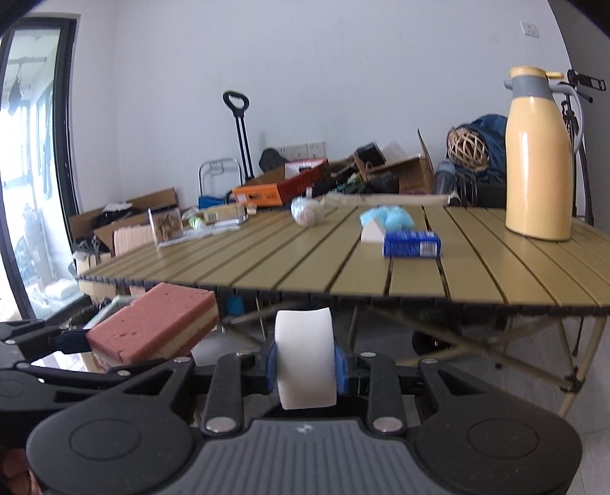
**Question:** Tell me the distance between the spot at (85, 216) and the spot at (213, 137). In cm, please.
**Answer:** ~106.3 cm.

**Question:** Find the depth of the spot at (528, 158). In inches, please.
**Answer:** ~13.3 in.

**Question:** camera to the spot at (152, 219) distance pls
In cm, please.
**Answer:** ~64.2 cm.

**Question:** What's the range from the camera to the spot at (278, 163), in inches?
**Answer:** ~50.4 in.

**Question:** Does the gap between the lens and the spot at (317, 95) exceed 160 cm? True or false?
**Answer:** False.

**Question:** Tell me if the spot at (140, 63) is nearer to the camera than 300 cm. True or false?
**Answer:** True.

